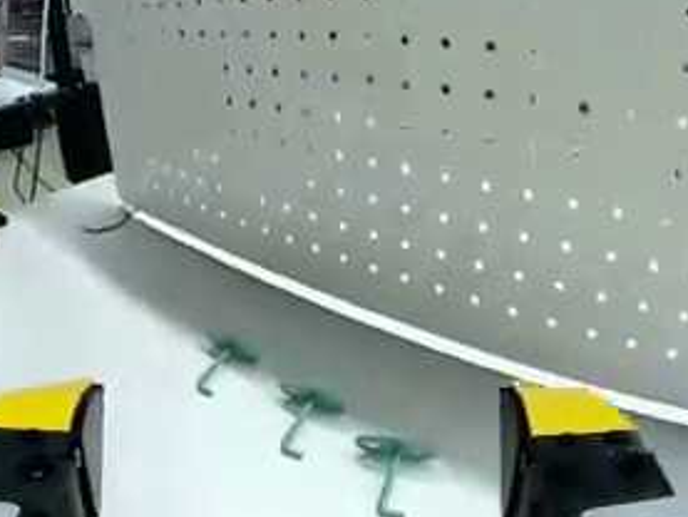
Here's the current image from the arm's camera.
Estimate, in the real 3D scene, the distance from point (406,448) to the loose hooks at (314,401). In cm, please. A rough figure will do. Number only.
7
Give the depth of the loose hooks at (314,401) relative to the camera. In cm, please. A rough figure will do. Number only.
31
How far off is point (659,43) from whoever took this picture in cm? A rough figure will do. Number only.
20
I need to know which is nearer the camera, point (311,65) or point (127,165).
point (311,65)
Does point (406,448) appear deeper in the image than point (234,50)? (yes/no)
No.
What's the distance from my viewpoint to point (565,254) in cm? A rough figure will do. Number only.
28
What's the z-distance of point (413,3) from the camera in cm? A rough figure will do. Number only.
26
